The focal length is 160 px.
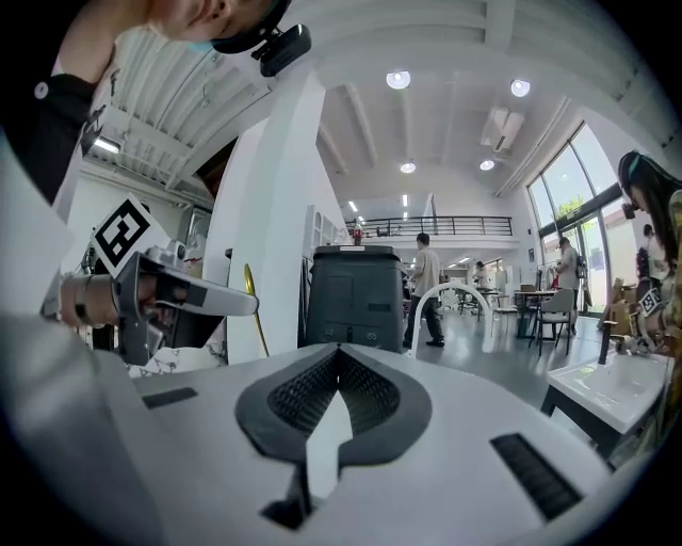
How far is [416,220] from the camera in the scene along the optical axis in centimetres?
558.6

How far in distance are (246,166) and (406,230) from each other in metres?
5.529

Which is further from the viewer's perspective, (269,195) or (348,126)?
(348,126)

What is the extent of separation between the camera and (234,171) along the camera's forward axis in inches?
48.68

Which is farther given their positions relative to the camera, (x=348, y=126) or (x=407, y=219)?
(x=407, y=219)

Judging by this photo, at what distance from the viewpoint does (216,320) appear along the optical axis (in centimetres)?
15.5

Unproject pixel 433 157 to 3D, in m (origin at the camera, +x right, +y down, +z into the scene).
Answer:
(3.160, -3.761, 4.473)

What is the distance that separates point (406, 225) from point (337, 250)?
5.669 m

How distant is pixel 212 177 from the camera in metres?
1.985

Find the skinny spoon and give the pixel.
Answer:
(250, 285)

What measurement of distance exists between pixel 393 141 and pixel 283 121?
16.981ft

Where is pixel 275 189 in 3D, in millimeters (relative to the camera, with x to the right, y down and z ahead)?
(-260, -303, 571)

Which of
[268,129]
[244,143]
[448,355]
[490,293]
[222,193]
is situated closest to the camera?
[268,129]

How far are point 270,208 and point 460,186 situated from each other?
21.926ft

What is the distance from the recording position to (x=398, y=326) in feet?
2.596

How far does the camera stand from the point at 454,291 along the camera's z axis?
465.8 cm

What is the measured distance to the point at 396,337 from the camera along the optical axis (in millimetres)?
778

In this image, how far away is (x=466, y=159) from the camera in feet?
13.347
